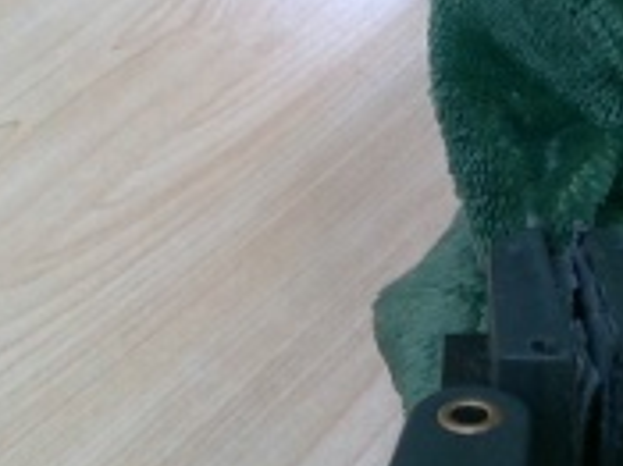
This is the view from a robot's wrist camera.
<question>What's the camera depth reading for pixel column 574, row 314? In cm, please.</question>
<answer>8.7 cm</answer>
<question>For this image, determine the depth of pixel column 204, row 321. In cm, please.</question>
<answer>21.2 cm</answer>
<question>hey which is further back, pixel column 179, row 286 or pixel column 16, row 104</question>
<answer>pixel column 16, row 104</answer>
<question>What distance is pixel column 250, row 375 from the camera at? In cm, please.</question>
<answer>20.0 cm</answer>
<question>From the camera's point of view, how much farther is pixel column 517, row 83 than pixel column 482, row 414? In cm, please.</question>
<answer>4.2 cm</answer>
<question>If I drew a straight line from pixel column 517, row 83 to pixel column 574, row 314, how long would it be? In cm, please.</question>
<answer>4.1 cm</answer>
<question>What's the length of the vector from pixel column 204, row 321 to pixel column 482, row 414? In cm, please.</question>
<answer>14.8 cm</answer>
